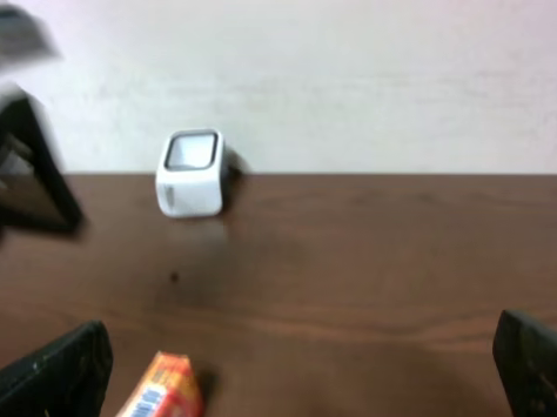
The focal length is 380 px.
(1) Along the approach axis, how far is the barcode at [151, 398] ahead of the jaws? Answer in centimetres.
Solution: 9.2
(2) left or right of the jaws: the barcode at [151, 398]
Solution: left
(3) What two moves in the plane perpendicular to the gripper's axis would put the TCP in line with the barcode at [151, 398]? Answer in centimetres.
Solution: 9.0 left; 13.3 down
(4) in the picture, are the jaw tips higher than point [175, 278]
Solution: no
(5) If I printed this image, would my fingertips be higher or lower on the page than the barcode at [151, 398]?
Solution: higher
